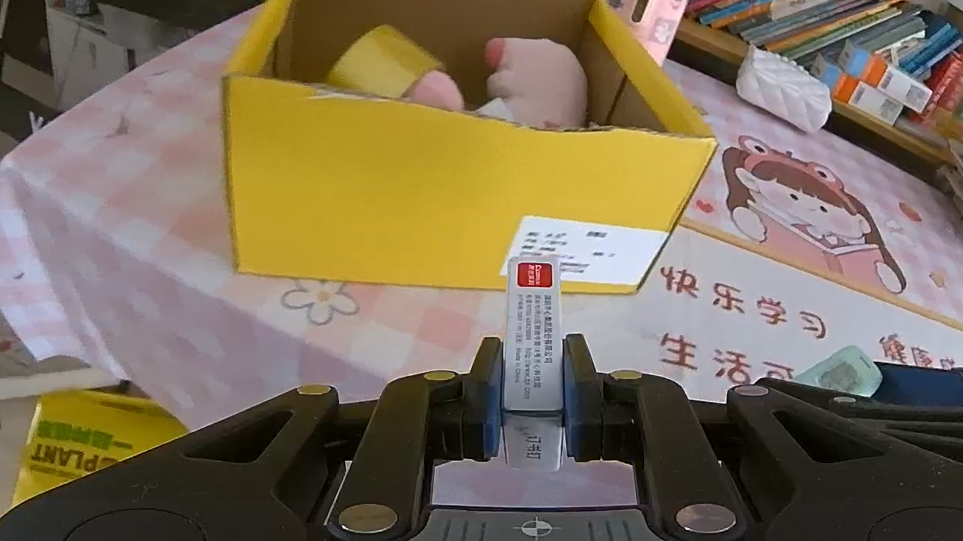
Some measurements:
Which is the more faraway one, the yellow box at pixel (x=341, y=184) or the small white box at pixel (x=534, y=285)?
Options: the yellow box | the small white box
the yellow box

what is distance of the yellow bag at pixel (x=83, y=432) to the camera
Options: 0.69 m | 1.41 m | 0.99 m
0.69 m

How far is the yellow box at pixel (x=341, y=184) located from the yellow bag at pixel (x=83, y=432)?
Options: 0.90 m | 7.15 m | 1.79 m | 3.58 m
0.90 m

